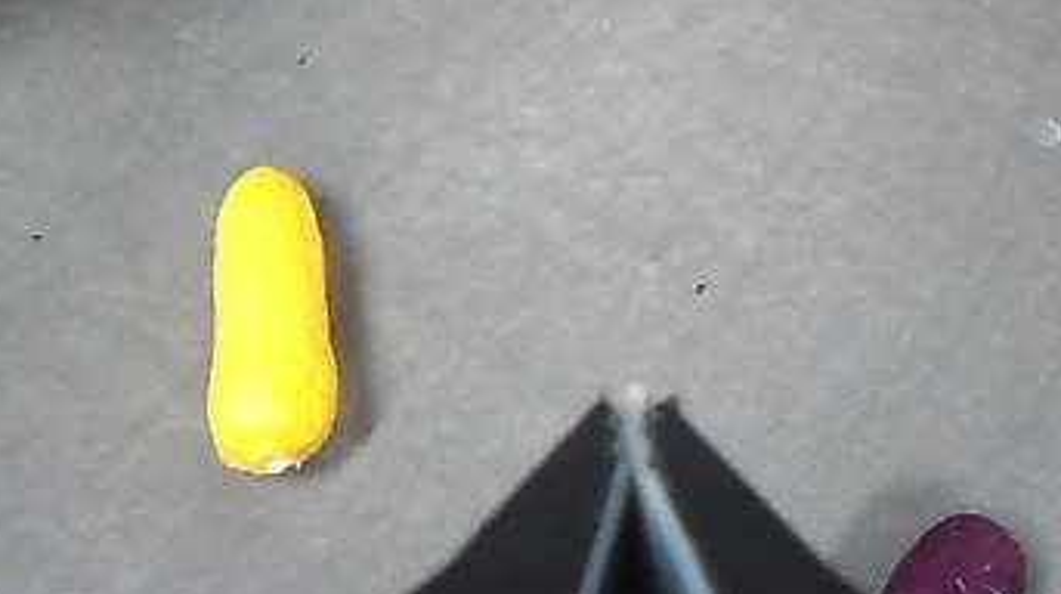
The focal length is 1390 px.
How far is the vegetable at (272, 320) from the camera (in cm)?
50.8
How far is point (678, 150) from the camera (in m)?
0.621
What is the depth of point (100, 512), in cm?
51.3
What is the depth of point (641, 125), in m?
0.628
